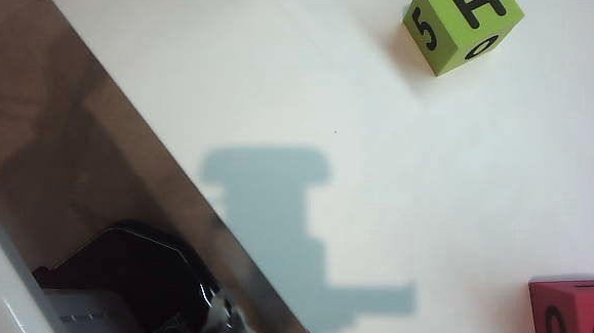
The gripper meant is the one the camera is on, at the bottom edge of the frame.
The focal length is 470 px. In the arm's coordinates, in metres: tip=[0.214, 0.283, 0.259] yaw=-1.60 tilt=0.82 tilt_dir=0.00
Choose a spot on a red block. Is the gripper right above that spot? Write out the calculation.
Red block: pixel (563, 304)
Spot straight below the gripper: (271, 285)
Error right in the picture: about 0.173 m
Error up in the picture: about -0.005 m
Picture right, in the arm's axes = (cos(yaw), sin(yaw)) = (cos(-1.60), sin(-1.60)) = (-0.029, -1.000)
Picture up, in the arm's axes = (-sin(yaw), cos(yaw)) = (1.000, -0.029)
Move = error right * picture right + error up * picture up = 0.173 * (-0.029, -1.000) + (-0.005) * (1.000, -0.029) = (-0.010, -0.173) m
Goal = tip + move = (0.214, 0.283) + (-0.010, -0.173) = (0.204, 0.110) m
Distance to move = sqrt((-0.010)^2 + (-0.173)^2) = 0.173 m
Lined up (within 0.02 m)? 0.173 >= 0.02, so no
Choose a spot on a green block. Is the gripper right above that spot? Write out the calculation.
Green block: pixel (461, 14)
Spot straight below the gripper: (271, 285)
Error right in the picture: about 0.122 m
Error up in the picture: about 0.175 m
Picture right, in the arm's axes = (cos(yaw), sin(yaw)) = (cos(-1.60), sin(-1.60)) = (-0.029, -1.000)
Picture up, in the arm's axes = (-sin(yaw), cos(yaw)) = (1.000, -0.029)
Move = error right * picture right + error up * picture up = 0.122 * (-0.029, -1.000) + 0.175 * (1.000, -0.029) = (0.171, -0.127) m
Goal = tip + move = (0.214, 0.283) + (0.171, -0.127) = (0.385, 0.156) m
Distance to move = sqrt(0.171^2 + (-0.127)^2) = 0.213 m
Lined up (within 0.02 m)? 0.213 >= 0.02, so no
